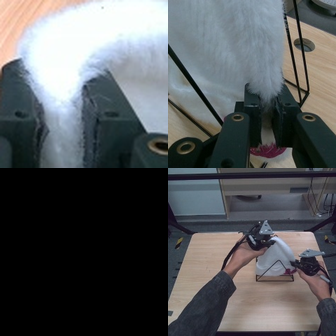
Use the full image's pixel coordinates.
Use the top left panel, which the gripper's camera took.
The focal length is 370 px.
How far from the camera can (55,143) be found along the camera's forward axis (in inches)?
3.51

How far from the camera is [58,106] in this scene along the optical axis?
0.303 feet

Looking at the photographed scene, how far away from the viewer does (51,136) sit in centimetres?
9.0

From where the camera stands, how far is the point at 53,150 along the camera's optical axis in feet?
0.292

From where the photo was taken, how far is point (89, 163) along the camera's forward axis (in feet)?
0.285

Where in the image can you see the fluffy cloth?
(128, 34)

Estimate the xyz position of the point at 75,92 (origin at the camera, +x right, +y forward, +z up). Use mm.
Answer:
(-3, 96, -2)

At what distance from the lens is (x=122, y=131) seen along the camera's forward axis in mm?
82

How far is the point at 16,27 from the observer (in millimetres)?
457

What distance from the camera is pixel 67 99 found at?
0.094m
